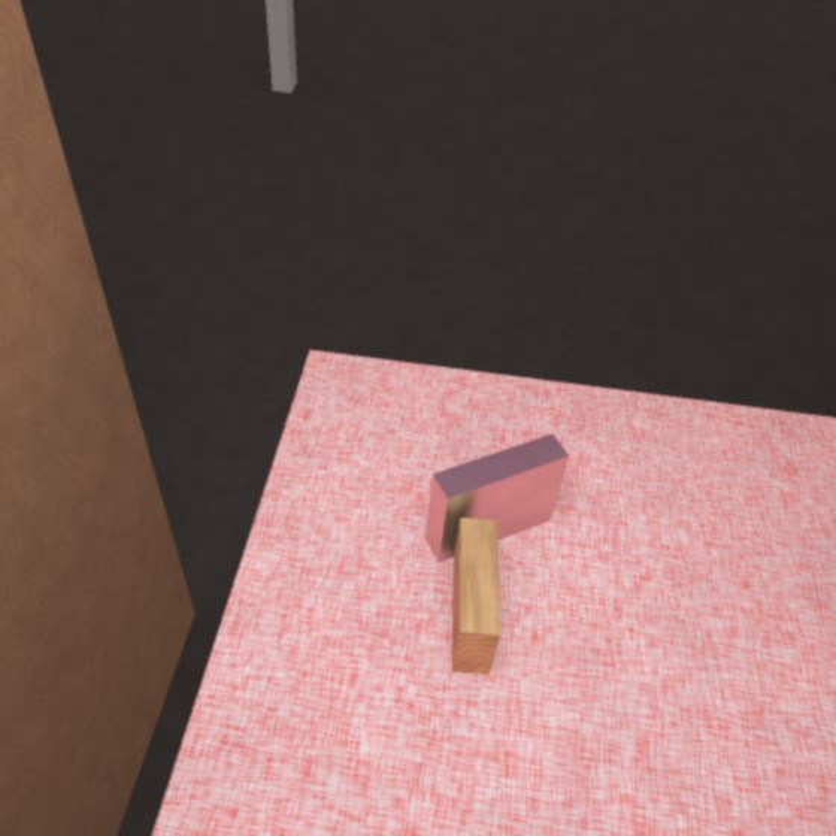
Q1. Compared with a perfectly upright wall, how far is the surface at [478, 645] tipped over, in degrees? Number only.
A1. 0

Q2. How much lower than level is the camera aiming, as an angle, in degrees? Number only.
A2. 47

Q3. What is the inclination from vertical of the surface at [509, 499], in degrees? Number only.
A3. 0

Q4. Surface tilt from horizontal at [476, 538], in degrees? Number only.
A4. 0

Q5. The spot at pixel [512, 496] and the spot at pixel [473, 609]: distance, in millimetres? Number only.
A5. 136

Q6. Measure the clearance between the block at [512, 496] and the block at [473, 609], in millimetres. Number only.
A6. 5

